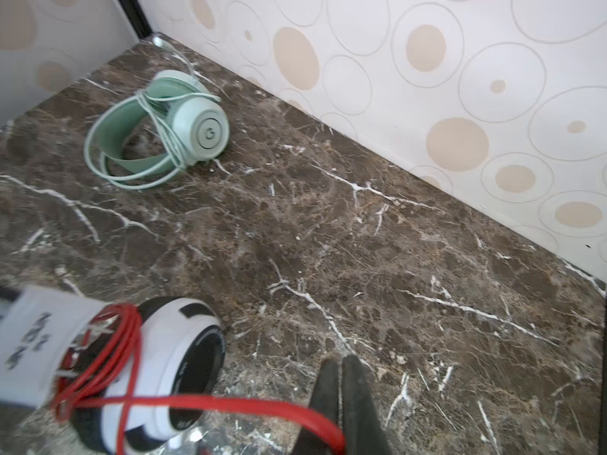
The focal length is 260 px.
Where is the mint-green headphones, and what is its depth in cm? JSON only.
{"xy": [191, 120], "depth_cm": 40.6}
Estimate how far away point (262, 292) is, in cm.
40.1
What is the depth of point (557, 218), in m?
0.44
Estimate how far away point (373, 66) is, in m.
0.42
